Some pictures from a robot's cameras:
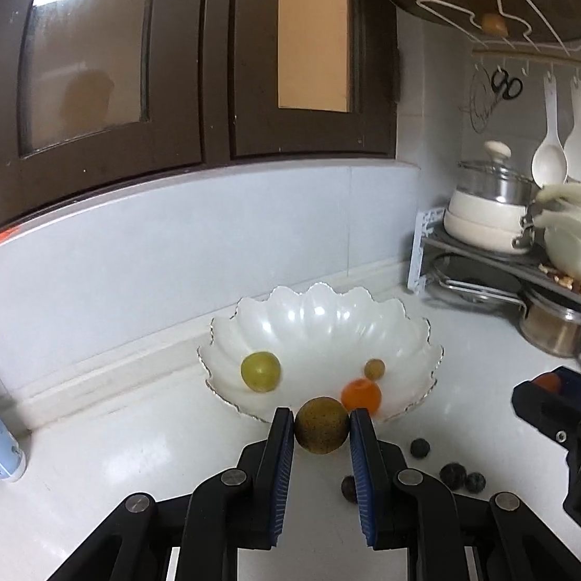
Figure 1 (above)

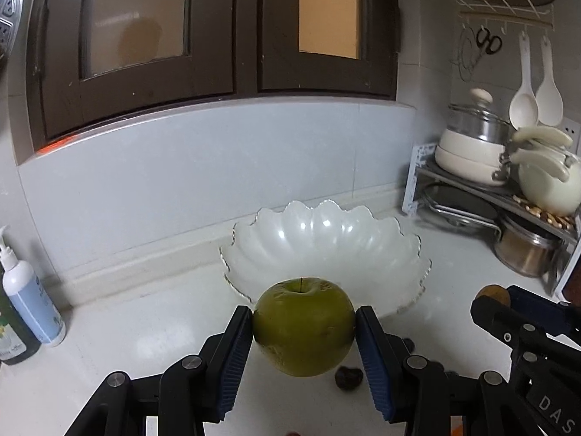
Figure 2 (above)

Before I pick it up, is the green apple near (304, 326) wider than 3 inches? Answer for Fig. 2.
no

